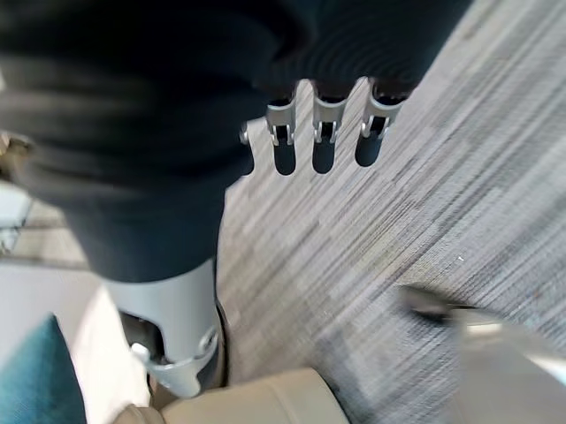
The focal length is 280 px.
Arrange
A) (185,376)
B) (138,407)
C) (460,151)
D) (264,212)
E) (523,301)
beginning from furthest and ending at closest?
(264,212) → (460,151) → (523,301) → (138,407) → (185,376)

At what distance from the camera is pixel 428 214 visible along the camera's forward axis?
65.8 centimetres

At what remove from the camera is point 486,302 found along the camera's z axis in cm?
55.6

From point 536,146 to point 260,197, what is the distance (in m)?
0.738

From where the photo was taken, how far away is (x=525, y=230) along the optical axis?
1.781 ft

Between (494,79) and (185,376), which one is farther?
(494,79)

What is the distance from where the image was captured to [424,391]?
1.924 ft

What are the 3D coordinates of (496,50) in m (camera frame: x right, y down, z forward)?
(0.523, -0.406, 0.643)

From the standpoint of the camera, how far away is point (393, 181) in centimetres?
72.8

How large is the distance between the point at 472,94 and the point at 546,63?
13.9cm

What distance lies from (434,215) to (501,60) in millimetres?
384

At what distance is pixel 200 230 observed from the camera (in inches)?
2.52

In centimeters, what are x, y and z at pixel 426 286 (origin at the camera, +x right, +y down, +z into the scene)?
(34.9, 13.7, 62.9)

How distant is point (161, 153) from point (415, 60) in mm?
62

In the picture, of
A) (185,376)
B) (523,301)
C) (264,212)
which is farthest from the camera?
(264,212)

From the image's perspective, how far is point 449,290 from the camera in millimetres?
599

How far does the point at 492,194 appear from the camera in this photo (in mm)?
590

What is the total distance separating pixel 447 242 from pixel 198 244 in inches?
27.20

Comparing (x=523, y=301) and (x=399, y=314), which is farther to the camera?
(x=399, y=314)

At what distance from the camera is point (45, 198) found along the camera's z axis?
0.053 m

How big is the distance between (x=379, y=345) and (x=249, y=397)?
334mm

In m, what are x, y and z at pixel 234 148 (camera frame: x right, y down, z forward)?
(-0.008, -0.018, 0.065)
